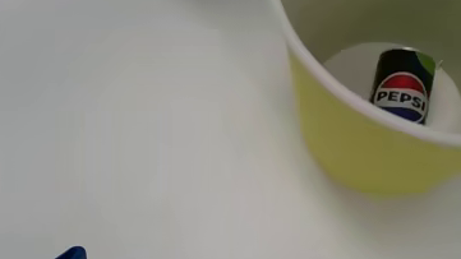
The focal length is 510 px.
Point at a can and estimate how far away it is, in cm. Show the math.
Location: (406, 83)
Endpoints: (375, 77), (430, 89)
Size in the image = √((430 − 375)² + (89 − 77)²) = 56 px
Actual size ≈ 4.6 cm
Distance = focal length × actual size ÷ size in the image = 510 × 4.6 ÷ 56 = 41.9 cm
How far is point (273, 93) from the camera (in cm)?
48.5
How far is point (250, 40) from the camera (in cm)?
50.7
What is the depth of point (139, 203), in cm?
44.6
